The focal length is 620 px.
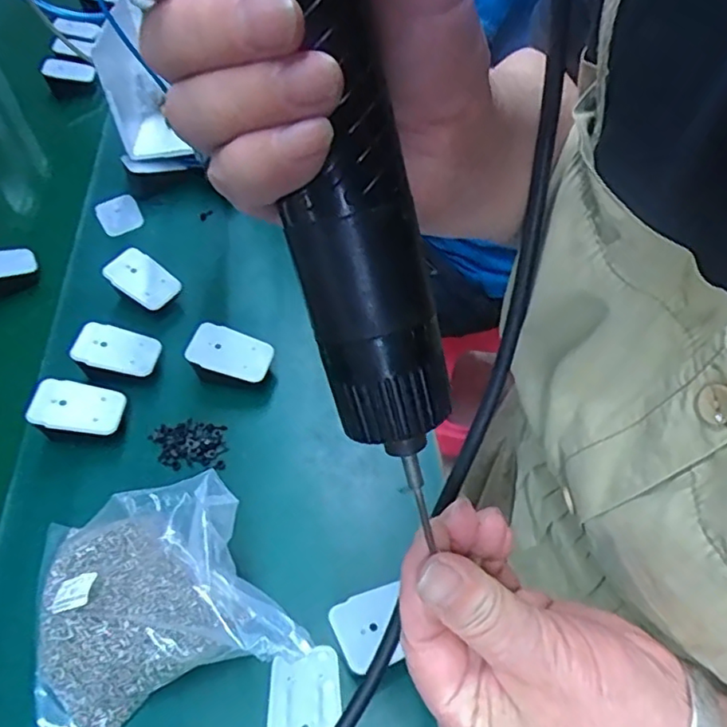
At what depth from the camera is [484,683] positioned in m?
0.200

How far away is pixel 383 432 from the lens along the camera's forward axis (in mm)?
171

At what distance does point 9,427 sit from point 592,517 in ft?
2.489

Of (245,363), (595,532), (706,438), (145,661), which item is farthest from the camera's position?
(245,363)

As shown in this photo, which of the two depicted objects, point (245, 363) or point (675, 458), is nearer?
point (675, 458)

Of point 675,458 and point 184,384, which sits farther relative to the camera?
point 184,384

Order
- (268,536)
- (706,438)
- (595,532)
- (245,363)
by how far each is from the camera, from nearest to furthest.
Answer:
(706,438), (595,532), (268,536), (245,363)

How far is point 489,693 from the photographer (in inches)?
7.75

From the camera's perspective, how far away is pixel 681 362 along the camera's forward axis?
0.707 feet

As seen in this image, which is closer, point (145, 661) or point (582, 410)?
point (582, 410)

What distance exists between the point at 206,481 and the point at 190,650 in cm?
10.1

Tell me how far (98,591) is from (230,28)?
35.2 cm

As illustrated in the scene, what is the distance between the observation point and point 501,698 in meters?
0.195

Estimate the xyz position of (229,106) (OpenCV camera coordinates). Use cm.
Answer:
(-2.9, -5.7, 13.7)

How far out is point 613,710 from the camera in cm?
18.4

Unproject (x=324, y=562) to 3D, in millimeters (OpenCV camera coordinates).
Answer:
(-29, 144, 451)

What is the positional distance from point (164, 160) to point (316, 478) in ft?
1.495

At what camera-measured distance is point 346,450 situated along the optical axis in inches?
20.07

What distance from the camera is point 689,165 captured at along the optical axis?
19.2 cm

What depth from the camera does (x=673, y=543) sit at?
202 millimetres

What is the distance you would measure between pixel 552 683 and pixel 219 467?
14.40 inches

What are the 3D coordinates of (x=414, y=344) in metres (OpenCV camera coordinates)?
(0.013, -0.005, 0.165)

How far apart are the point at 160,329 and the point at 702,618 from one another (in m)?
0.514
